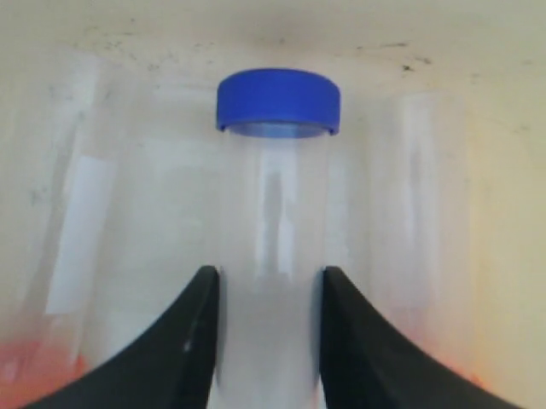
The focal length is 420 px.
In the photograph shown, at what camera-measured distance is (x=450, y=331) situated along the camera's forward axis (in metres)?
0.161

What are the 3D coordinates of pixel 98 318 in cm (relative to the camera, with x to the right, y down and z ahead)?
(-6.1, 4.7, 15.1)

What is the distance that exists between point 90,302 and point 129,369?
0.095m

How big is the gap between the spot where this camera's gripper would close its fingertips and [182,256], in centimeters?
4.6

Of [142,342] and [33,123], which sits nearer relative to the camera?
[142,342]

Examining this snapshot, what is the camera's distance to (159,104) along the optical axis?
15.1 cm

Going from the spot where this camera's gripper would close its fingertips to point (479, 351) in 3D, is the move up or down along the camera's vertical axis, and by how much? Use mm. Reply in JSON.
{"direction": "down", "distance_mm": 32}

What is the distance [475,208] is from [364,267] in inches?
1.90

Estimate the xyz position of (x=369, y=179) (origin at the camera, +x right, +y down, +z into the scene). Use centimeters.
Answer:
(3.7, -0.2, 15.8)

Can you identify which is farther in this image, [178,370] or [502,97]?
[502,97]

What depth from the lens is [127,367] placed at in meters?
0.066

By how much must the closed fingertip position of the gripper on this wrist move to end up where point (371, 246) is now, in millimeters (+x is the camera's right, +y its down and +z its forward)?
(38, -9, 37)

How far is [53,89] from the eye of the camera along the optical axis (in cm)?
14.7

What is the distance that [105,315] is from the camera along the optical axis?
15.1 centimetres

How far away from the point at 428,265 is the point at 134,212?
11.1 centimetres

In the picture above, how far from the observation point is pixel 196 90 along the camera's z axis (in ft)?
0.502

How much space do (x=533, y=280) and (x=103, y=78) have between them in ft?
0.582

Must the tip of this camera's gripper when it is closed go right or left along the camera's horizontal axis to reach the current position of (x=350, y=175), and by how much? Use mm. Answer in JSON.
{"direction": "right", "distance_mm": 30}

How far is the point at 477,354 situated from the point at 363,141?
0.305 ft

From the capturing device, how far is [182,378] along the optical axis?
0.067m

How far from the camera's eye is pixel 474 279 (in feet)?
0.531

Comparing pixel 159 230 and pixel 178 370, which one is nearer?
pixel 178 370

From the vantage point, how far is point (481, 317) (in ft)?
0.533

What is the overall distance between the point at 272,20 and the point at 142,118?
6.0 centimetres

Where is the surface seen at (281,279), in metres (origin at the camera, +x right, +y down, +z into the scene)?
(0.002, 0.021, 0.096)
